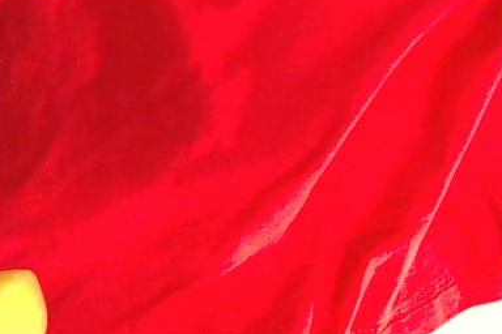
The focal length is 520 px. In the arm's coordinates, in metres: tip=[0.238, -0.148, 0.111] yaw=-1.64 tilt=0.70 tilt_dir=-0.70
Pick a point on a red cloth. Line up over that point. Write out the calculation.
Red cloth: at (264, 71)
Going straight down, the gripper lands at: (179, 235)
Offset right in the picture ≈ 0.029 m
Offset up in the picture ≈ 0.058 m
Picture right, in the arm's axes = (cos(yaw), sin(yaw)) = (cos(-1.64), sin(-1.64)) = (-0.069, -0.998)
Picture up, in the arm's axes = (-sin(yaw), cos(yaw)) = (0.998, -0.069)
Move = offset right × picture right + offset up × picture up = 0.029 × (-0.069, -0.998) + 0.058 × (0.998, -0.069) = (0.056, -0.033) m
Target = tip + move = (0.238, -0.148) + (0.056, -0.033) = (0.294, -0.181) m
Length of the move = √(0.056² + (-0.033)²) = 0.065 m
Lined up already (within 0.02 m)? 0.065 ≥ 0.02, so no
